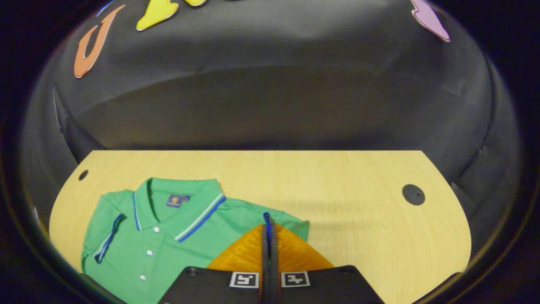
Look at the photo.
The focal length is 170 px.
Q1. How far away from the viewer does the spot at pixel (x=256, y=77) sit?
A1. 25.3 centimetres.

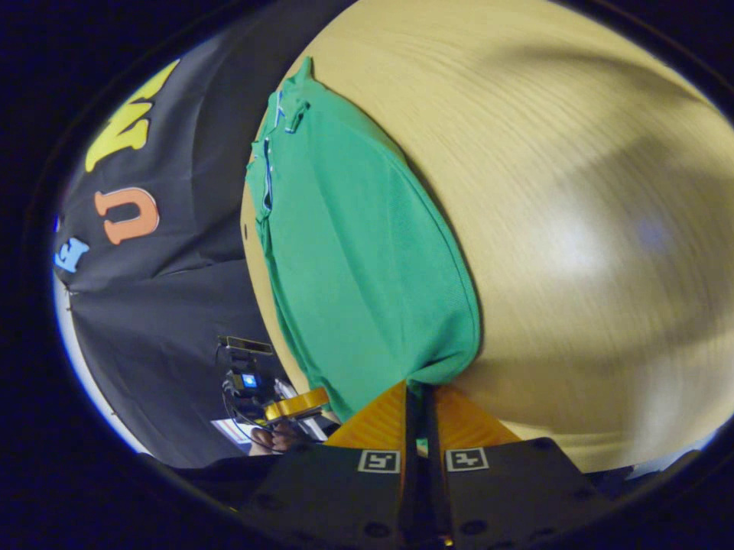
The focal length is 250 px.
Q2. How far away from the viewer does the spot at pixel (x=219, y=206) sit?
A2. 71.2 centimetres.

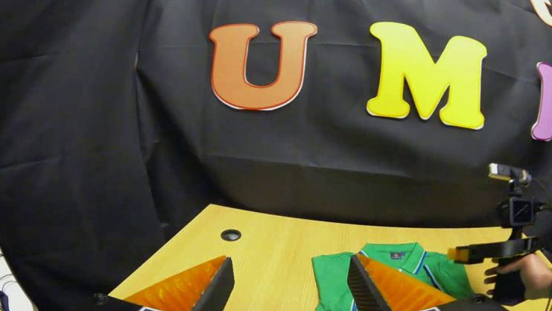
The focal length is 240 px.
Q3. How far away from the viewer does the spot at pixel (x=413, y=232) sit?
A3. 55.0 centimetres.

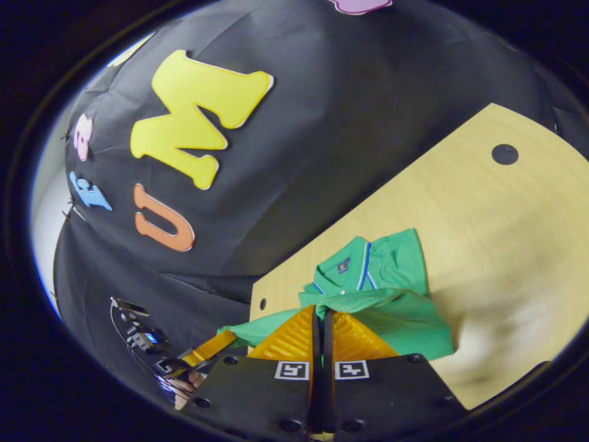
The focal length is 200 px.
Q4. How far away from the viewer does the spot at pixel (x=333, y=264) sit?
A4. 44.3 centimetres.

